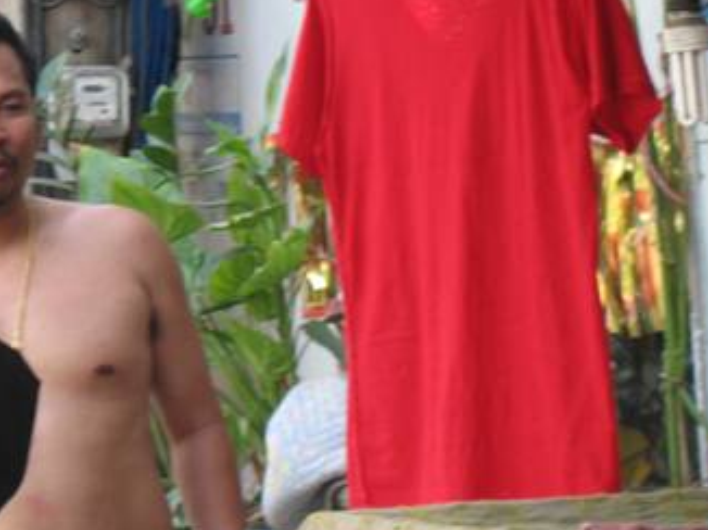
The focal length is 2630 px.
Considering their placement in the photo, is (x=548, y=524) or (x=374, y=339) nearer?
(x=548, y=524)

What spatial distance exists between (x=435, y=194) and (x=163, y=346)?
1.11 metres

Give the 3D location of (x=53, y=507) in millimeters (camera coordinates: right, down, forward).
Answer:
(-545, 439, 4764)

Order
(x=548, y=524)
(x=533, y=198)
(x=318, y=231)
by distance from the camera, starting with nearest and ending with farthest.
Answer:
(x=548, y=524), (x=533, y=198), (x=318, y=231)

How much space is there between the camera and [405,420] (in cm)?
606

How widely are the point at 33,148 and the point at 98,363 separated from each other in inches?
17.5

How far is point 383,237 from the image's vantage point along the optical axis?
6007 millimetres

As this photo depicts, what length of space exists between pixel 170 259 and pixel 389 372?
112 cm

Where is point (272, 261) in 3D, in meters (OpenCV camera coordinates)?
(-0.23, -0.01, 7.32)

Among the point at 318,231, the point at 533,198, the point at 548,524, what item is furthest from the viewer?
the point at 318,231

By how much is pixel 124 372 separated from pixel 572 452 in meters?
1.37

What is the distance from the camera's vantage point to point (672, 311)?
6.69 m

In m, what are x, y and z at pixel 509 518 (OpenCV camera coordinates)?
(0.26, 0.42, 4.40)

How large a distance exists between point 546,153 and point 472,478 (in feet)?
2.45

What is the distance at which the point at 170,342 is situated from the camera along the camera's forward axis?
16.3ft

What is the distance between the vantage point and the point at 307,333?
7.41 meters

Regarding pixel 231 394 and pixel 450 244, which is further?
pixel 231 394

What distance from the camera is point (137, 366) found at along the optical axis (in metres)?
4.90

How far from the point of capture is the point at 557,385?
19.4 ft

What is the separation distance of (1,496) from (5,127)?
1016mm

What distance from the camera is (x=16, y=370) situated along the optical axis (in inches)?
157

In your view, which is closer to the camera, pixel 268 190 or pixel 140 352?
pixel 140 352

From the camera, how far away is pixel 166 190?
765 centimetres
